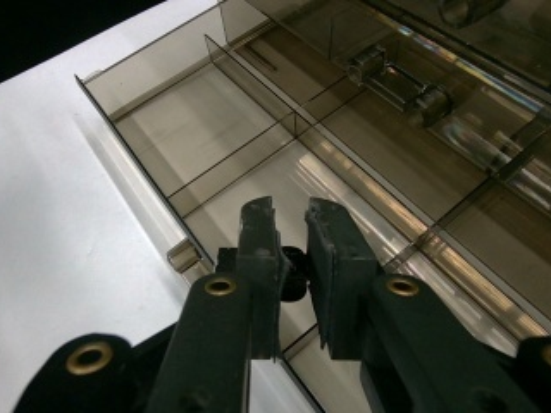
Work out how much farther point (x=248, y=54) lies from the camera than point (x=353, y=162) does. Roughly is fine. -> 43 millimeters
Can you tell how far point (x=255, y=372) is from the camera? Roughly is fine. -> 128 millimeters
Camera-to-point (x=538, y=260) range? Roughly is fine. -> 137 millimeters
